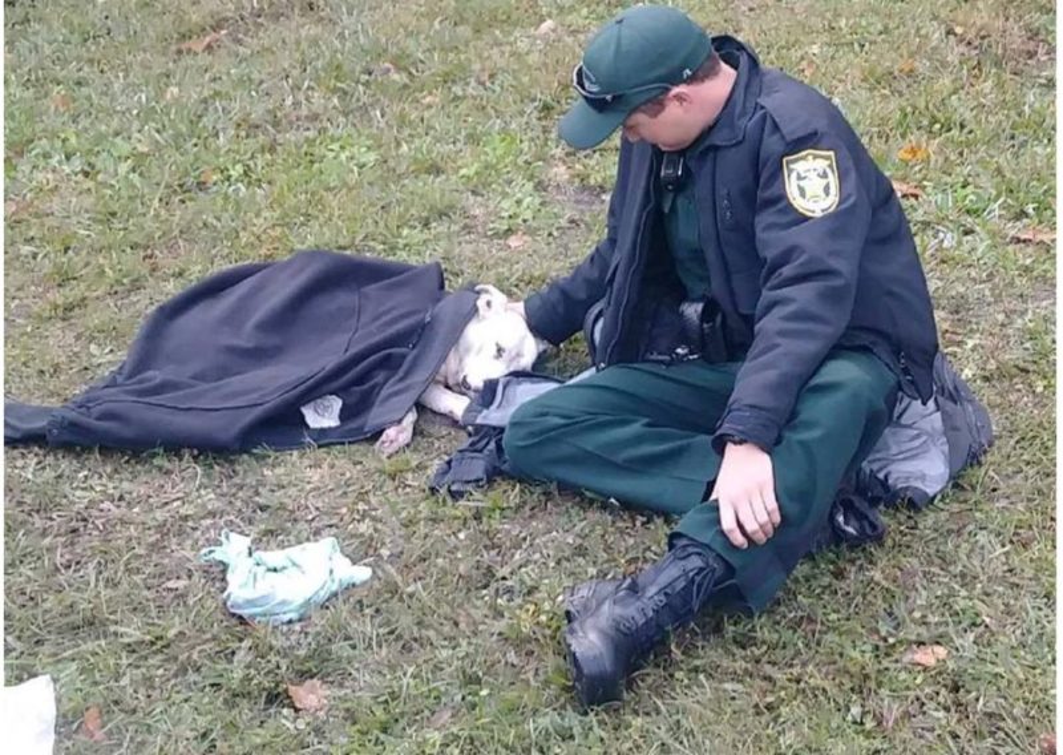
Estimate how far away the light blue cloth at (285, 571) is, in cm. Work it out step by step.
Edge pixels: (202, 558), (370, 568)
True size ≈ 37.3 cm
Size in the image = √((370 - 202)² + (568 - 558)²) = 168 px
Focal length ≈ 1480 px
Distance = focal length × true size / size in the image = 1480 × 37.3 / 168 = 328.6 cm
